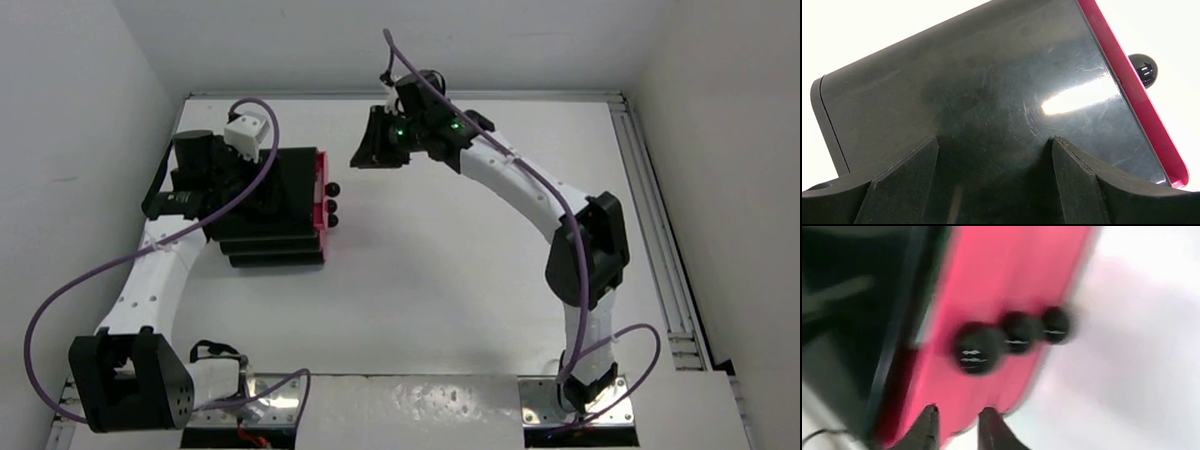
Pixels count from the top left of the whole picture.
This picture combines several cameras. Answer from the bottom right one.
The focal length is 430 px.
forward gap from the jaw tips along the approach axis to the pink drawer fronts at <992, 294> (inches) = 4.4
fingertip-to-pink drawer fronts at <992, 294> lateral offset (inches) = right by 0.7
